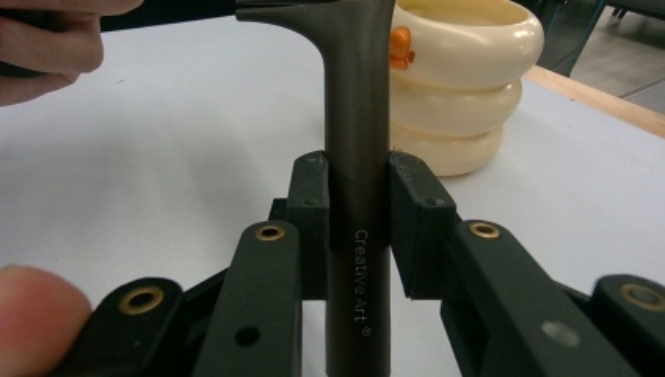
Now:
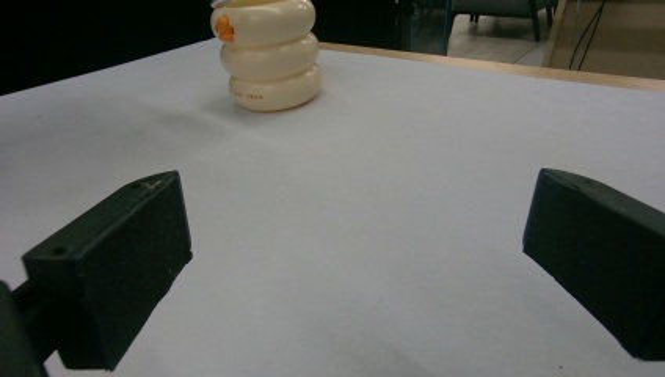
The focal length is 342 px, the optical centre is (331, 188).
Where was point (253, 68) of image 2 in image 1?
[413, 114]
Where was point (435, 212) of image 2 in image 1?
out of view
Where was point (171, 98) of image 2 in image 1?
[275, 93]
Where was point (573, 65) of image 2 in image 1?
out of view
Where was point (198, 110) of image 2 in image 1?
[308, 131]
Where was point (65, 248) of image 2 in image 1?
on the gripper
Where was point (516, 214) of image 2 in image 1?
out of view
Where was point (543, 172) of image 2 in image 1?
on the gripper
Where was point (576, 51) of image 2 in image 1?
out of view
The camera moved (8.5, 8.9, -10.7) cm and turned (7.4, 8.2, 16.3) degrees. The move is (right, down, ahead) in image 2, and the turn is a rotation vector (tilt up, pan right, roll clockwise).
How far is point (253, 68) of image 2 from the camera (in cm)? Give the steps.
In image 1: (413, 114)
Lens distortion: small
Without the rotation = (413, 114) rotated by (-7.4, -8.2, -16.3) degrees = (345, 147)
Shift in x = 345 - 253 = 92 px
Pixels from centre = 345 - 331 = 14 px
Depth = (focal length · move right - pixels from centre · move ahead) / shift = (342 · 8.5 - 14 · (-10.7)) / 92 = (2907 - (-149.8)) / 92 = 3056.8 / 92 = 33.2 cm
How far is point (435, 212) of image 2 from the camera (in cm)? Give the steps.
In image 1: out of view, so can't triangulate
Depth ≈ 20.8 cm
